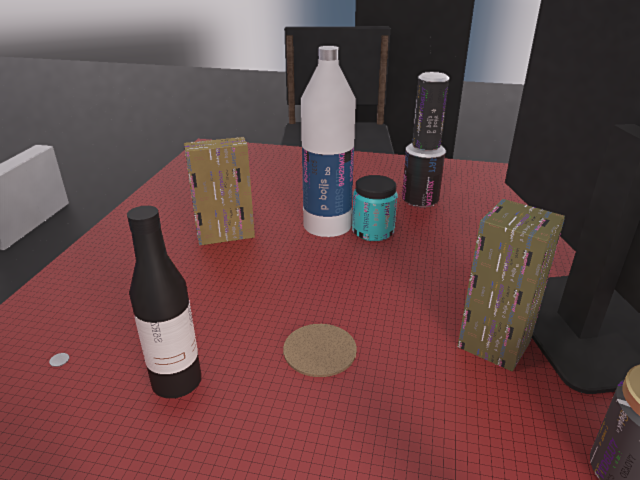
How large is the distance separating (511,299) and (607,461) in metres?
0.184

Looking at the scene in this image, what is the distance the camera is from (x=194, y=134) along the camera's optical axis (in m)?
3.467

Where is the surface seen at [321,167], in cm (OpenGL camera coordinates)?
(0.2, 11.9, -85.5)

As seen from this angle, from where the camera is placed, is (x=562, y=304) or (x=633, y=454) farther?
(x=562, y=304)

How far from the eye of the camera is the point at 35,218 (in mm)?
2400

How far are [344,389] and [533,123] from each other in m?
0.500

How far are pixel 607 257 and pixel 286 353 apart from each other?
1.329 feet

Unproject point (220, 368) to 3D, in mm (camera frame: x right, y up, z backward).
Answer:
(-124, -160, -651)

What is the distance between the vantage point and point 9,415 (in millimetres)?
589

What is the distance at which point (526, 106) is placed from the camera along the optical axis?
32.23 inches

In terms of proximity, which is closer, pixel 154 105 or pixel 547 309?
pixel 547 309

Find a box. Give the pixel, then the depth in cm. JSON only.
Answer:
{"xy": [220, 189], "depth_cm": 85.6}

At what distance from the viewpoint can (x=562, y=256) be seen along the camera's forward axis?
0.866 metres

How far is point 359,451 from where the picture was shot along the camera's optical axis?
0.548 meters

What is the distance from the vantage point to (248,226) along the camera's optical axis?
905mm

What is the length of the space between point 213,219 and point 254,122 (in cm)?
291.6

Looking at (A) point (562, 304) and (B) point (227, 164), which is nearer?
(A) point (562, 304)

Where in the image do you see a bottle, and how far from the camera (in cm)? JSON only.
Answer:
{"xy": [327, 148], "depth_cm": 83.6}

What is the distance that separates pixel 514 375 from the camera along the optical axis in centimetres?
64.0
